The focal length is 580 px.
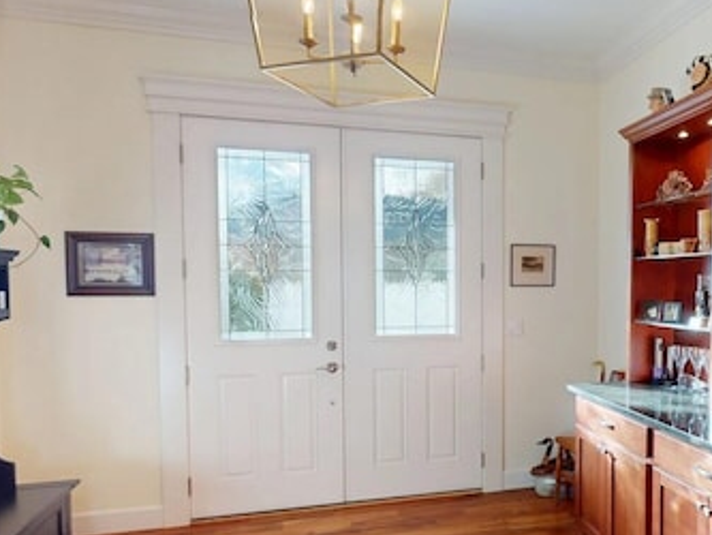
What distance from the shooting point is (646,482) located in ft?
7.16

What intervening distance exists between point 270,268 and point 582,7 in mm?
2315

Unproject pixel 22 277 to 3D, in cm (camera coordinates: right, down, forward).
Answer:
(-171, 7, 360)

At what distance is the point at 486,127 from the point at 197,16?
1747mm

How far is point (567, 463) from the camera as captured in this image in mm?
3508

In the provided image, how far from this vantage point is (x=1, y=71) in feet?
11.9

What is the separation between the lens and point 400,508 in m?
3.60

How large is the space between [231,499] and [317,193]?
191 cm

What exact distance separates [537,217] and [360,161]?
1.22 meters

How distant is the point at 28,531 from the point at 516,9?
3.39 metres

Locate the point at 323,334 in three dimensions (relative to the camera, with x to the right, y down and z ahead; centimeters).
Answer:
(-17, 42, 371)

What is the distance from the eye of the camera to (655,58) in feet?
10.4

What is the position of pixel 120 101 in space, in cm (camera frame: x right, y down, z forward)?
(-123, -90, 366)

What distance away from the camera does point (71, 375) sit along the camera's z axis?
3.62 m

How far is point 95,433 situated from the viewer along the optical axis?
362 cm

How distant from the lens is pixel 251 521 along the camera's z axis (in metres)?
3.60

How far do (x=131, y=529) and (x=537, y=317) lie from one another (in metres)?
2.76

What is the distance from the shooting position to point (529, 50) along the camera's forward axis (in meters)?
3.64
